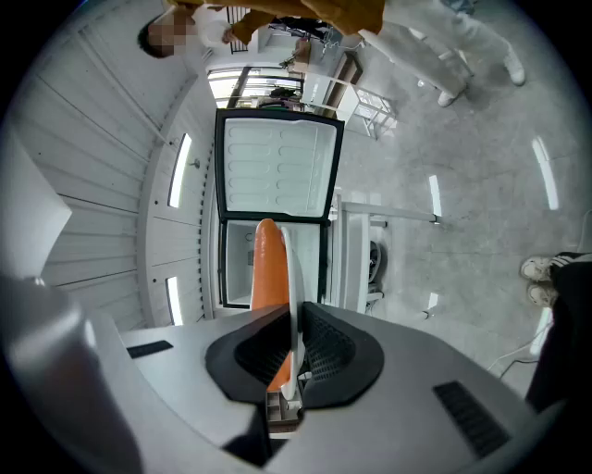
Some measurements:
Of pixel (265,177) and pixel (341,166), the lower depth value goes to pixel (265,177).
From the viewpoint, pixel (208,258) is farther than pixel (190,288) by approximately 0.62 metres.
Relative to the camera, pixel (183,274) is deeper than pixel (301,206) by 1.73 metres.
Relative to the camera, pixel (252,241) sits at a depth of 0.78 metres.
